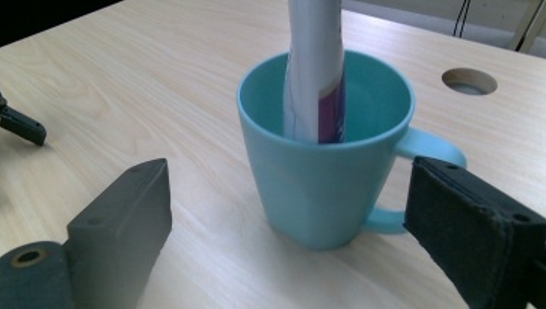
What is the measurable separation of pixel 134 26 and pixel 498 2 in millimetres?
1345

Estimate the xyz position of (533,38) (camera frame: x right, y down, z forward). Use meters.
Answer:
(0.962, -0.430, 1.248)

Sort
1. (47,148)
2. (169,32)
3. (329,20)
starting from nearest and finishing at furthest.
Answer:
(329,20) → (47,148) → (169,32)

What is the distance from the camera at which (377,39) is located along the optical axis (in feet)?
1.353

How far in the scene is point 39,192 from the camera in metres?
0.265

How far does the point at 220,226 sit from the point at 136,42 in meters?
0.342

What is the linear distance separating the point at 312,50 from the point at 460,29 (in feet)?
5.186

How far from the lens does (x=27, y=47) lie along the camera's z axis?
46.7 cm

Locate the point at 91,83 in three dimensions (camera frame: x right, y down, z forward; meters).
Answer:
(-0.217, -0.085, 0.382)

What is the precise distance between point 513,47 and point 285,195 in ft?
5.036

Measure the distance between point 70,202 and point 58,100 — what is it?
169 mm

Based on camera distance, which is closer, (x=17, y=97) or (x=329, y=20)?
(x=329, y=20)

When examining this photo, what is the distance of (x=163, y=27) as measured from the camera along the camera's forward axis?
1.581ft

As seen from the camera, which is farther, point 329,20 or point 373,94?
point 373,94

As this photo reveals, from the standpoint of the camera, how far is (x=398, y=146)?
15.0cm

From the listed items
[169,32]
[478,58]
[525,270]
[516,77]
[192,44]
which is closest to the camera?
[525,270]

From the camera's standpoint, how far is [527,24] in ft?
4.059

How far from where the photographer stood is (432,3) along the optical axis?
1.391 m

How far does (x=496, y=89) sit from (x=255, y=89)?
0.268 metres

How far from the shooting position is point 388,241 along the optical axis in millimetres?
216

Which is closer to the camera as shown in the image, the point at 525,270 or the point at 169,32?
the point at 525,270

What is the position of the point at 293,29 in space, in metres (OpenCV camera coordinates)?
(0.006, -0.041, 0.107)

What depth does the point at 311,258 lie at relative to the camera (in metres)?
0.210
